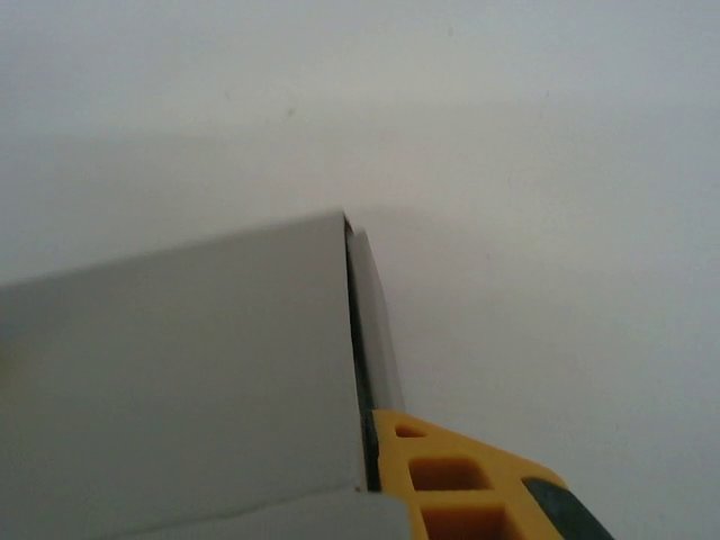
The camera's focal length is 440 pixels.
* **deeper of the spot at <327, 144> and the spot at <583, 398>:** spot at <327, 144>
* **camera depth of the spot at <588, 309> (inches):** 5.8
* **the spot at <582, 305> observed depth (inches):** 5.9
* **Distance (the spot at <588, 309>, the spot at <583, 398>) (inches):** 1.2
* **depth at the spot at <291, 210> (inches):** 7.1
* **depth to the spot at <687, 115> (inches):** 7.0
* **camera-to-spot at <623, 330> distance (inches):** 5.7
